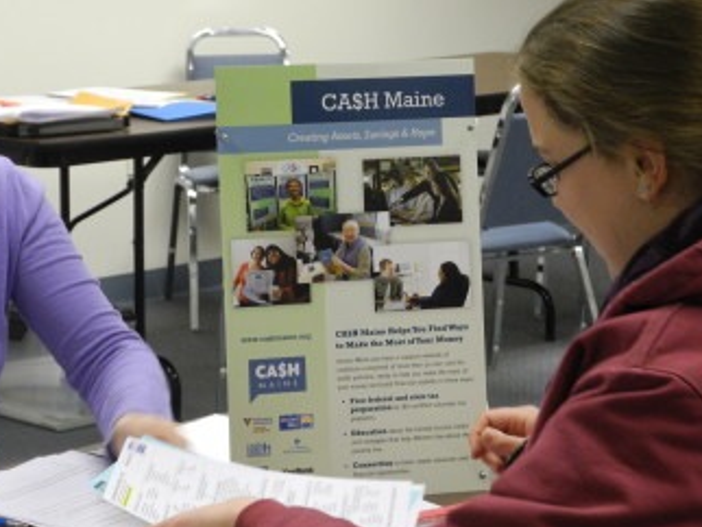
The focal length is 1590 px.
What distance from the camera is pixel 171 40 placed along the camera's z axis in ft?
19.2

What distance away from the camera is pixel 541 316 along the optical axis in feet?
18.8

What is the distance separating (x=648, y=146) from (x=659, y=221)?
0.23 feet

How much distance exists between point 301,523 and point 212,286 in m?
4.82

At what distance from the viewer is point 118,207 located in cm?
583

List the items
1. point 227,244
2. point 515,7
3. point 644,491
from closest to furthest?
point 644,491
point 227,244
point 515,7

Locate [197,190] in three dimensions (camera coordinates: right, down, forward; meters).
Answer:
(-0.53, -0.25, 5.47)

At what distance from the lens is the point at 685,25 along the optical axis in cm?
119

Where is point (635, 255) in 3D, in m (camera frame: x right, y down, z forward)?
(0.23, -0.01, 1.27)

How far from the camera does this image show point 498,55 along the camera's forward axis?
5.85m

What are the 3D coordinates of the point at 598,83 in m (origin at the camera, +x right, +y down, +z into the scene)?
(0.19, -0.14, 1.22)

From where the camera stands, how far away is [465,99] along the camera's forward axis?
186 centimetres

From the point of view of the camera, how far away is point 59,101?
4246 mm

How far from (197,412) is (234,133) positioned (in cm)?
284

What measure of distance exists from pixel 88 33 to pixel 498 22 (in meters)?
2.17

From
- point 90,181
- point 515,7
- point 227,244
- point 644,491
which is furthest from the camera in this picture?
point 515,7

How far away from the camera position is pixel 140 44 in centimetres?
577

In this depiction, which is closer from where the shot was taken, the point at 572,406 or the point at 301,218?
the point at 572,406

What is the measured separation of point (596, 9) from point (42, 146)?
8.98 ft

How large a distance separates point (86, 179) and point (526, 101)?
457 cm

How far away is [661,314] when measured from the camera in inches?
44.3

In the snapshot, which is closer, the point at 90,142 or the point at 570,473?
the point at 570,473

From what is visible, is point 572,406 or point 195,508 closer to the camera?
point 572,406
